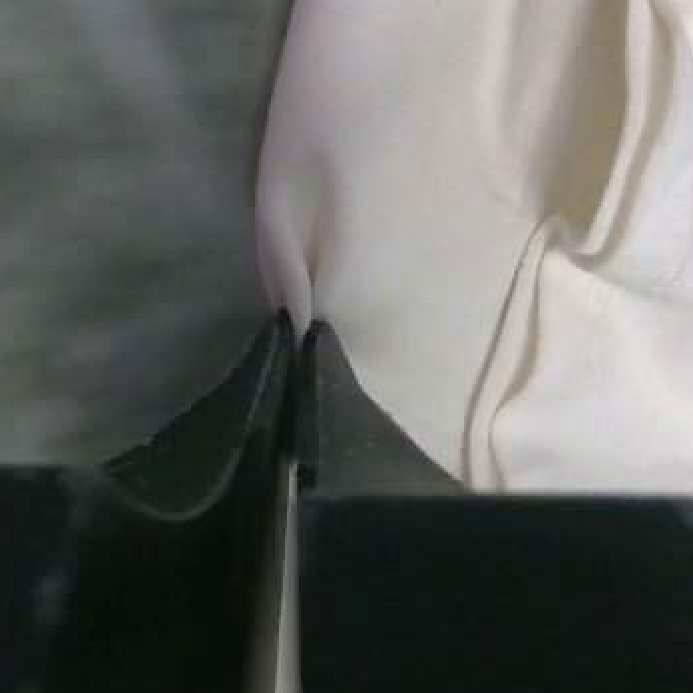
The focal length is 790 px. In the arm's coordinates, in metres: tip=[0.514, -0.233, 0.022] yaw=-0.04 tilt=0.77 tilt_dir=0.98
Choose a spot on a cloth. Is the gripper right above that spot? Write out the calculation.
Cloth: at (619, 173)
Where the gripper would land: (294, 331)
Gap right in the image ≈ 0.072 m
Gap up in the image ≈ 0.028 m
Image right, in the arm's axes = (cos(yaw), sin(yaw)) = (cos(-0.04), sin(-0.04)) = (0.999, -0.040)
Image up, in the arm's axes = (-sin(yaw), cos(yaw)) = (0.040, 0.999)
Move = gap right · image right + gap up · image up = 0.072 · (0.999, -0.040) + 0.028 · (0.040, 0.999) = (0.073, 0.025) m
New position = tip + move = (0.514, -0.233) + (0.073, 0.025) = (0.587, -0.208) m
Length of the move = √(0.073² + 0.025²) = 0.077 m
Lined up (within 0.02 m)? 0.077 ≥ 0.02, so no
